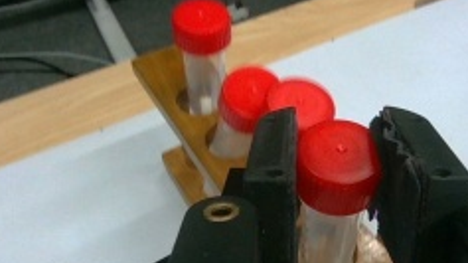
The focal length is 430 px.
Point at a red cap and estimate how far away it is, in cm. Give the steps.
Pixel: (340, 173)
Opposite edges: (339, 121), (339, 214)
Apparent span = 214 - 121 = 93 px
Real span ~ 1.9 cm
Depth = focal length * real span / apparent span = 430 * 1.9 / 93 = 8.8 cm
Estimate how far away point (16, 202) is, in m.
0.256
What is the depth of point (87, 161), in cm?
27.9
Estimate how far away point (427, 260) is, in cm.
7.7
